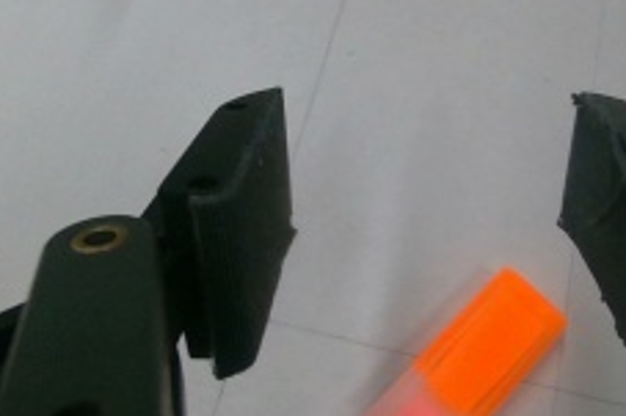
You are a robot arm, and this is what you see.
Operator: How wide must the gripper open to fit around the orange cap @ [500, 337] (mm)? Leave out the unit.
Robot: 22
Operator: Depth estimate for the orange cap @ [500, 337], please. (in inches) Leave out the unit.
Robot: 6.3
